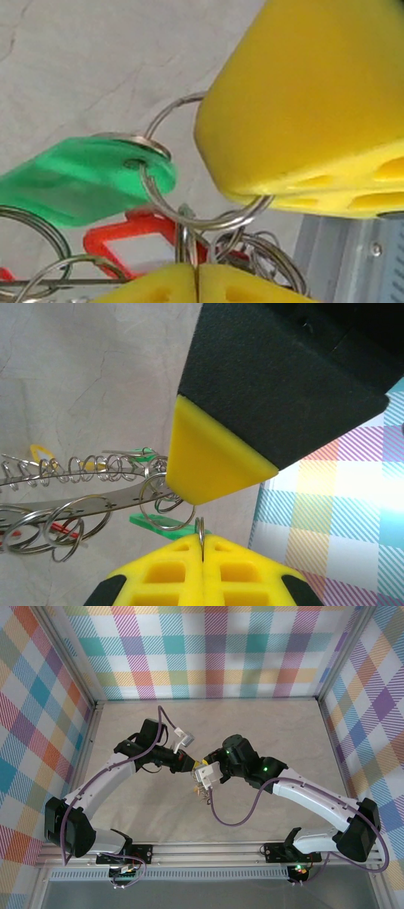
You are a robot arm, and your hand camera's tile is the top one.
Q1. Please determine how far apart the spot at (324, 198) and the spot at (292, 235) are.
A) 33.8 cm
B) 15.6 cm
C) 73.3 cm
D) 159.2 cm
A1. A

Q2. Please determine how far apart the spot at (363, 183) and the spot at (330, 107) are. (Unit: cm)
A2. 1.7 cm

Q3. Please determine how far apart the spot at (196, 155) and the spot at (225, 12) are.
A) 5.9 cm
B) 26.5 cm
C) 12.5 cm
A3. C

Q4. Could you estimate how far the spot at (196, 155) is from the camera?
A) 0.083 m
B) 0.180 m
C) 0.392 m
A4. C

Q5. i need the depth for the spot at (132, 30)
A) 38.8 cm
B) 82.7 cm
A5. A

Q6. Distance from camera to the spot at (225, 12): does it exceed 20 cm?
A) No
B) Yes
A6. B

